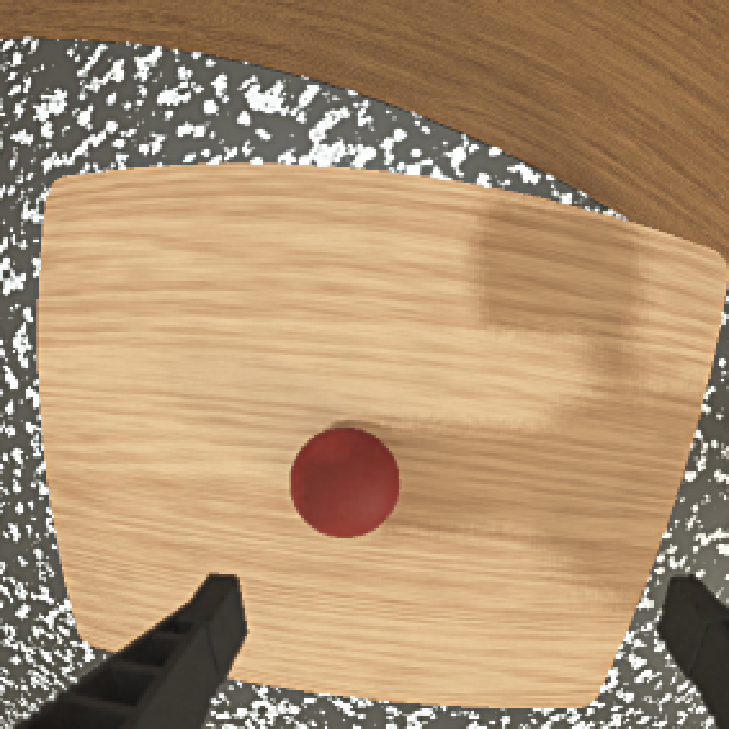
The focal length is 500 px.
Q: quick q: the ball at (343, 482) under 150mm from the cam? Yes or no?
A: no
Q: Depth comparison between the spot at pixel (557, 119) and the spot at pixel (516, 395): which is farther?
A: the spot at pixel (557, 119)
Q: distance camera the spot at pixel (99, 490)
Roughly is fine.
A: 294mm
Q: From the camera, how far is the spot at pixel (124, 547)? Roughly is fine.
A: 298mm
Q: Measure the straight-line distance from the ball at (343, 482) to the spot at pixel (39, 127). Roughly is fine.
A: 304mm
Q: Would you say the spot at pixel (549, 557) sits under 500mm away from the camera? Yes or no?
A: yes
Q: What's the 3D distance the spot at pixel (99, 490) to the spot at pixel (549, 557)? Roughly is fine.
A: 295mm
